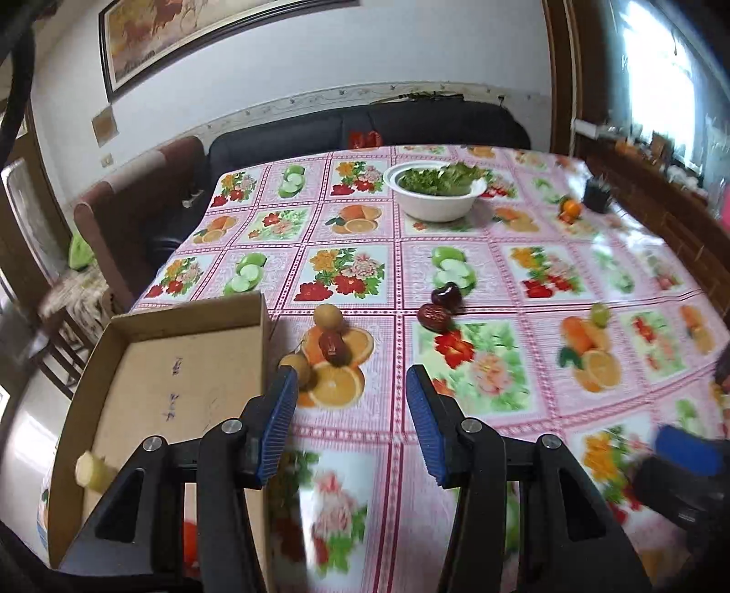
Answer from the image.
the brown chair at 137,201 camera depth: 40.3 in
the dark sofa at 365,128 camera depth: 49.0 in
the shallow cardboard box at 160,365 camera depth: 9.1 in
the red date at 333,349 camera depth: 8.8 in
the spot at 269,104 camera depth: 54.0 in
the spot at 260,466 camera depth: 2.5 in
